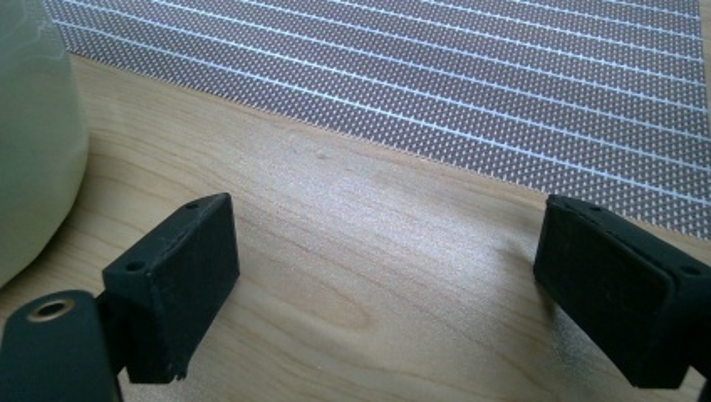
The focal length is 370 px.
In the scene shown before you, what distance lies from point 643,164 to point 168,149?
15.2 centimetres

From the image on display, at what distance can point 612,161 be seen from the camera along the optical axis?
0.12 metres

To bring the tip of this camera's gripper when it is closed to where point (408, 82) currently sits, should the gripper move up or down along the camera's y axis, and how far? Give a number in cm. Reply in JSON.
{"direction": "up", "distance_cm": 4.9}

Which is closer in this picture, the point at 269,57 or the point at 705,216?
the point at 705,216

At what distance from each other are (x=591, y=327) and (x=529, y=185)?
0.05 m

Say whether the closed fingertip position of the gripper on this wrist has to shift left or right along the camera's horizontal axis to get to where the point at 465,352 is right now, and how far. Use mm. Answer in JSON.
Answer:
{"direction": "right", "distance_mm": 19}

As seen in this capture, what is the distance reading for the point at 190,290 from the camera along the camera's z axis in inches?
2.64

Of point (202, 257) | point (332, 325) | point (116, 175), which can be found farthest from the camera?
point (116, 175)

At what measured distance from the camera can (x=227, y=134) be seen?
0.399 feet

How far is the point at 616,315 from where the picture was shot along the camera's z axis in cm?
6.4

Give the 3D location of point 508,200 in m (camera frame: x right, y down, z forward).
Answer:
(0.046, 0.000, 0.109)

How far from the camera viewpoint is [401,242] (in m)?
0.10

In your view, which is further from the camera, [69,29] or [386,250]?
[69,29]

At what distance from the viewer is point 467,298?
3.76 inches

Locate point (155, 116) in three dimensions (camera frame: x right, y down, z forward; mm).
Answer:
(-69, -29, 126)

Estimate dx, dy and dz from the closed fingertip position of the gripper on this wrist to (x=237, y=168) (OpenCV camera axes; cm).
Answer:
(-4.6, -1.7, 0.3)

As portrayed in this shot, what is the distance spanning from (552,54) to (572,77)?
0.042 feet

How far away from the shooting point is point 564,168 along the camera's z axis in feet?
0.37

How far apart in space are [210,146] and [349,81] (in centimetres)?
5.4

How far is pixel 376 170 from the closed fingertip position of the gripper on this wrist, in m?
0.02

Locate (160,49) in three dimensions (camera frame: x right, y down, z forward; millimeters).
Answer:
(-76, -59, 141)

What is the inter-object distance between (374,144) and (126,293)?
8.2 centimetres

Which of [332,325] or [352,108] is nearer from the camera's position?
[332,325]

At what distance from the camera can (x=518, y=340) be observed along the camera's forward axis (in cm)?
9.1

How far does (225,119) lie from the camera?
0.12 meters

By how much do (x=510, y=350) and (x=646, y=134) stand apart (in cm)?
8.8

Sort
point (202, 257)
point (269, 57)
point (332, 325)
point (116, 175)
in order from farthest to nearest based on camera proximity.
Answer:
point (269, 57)
point (116, 175)
point (332, 325)
point (202, 257)
